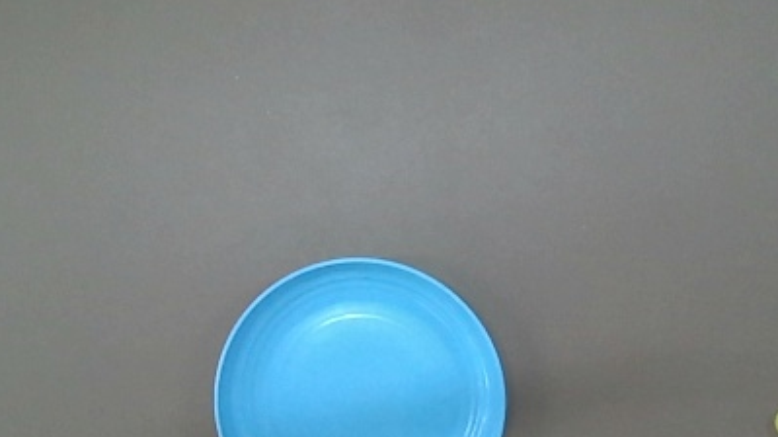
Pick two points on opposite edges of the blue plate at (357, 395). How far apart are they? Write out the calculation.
True size ≈ 19.6 cm
Edges: (215, 401), (504, 401)
Apparent size = 504 - 215 = 289 px
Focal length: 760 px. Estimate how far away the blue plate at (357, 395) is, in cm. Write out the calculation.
Depth = focal length · true size / apparent size = 760 · 19.6 / 289 = 51.5 cm
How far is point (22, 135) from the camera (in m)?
0.52
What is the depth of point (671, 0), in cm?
50.4
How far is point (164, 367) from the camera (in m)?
0.54
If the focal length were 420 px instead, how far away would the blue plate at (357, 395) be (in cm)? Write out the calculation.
Depth = focal length · true size / apparent size = 420 · 19.6 / 289 = 28.5 cm
